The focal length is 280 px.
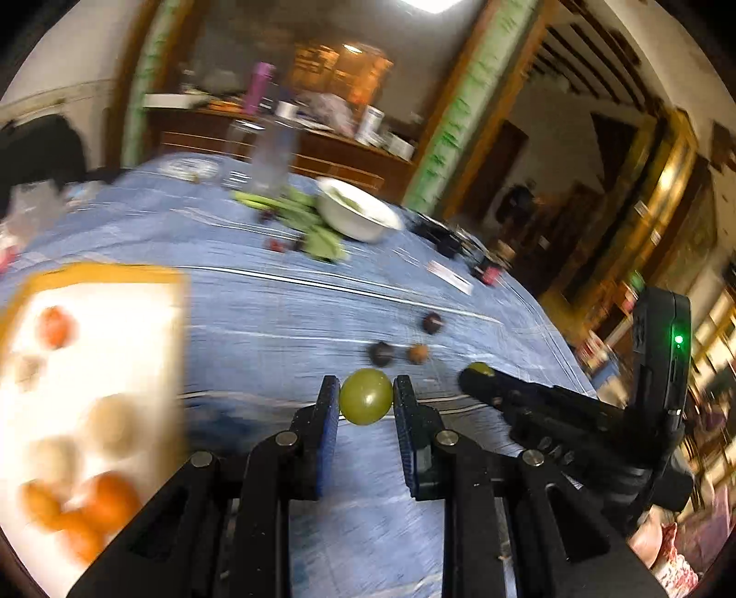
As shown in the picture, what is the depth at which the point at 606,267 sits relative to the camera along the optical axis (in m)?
1.579

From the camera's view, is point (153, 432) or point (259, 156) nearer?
point (153, 432)

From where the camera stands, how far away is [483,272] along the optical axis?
0.537 m

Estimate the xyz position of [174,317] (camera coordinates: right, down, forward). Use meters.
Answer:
(-0.170, 0.006, 0.208)

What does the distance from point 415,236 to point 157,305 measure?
509mm

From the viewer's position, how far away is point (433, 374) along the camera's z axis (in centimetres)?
28.6

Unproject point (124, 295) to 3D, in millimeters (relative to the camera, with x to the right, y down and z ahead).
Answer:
(-212, -13, 180)

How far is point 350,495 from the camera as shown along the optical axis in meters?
0.160

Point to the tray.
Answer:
[106,276]

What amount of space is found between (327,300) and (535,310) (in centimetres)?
44.5

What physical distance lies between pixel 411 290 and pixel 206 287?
0.267 m

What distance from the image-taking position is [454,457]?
6.5 cm

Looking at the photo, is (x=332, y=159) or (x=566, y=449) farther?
(x=332, y=159)

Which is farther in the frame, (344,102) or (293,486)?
(344,102)

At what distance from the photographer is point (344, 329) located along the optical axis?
11.26 inches

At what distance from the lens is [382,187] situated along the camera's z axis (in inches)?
44.92

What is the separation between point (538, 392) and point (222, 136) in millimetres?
1220

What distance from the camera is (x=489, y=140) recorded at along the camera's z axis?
3.397 feet
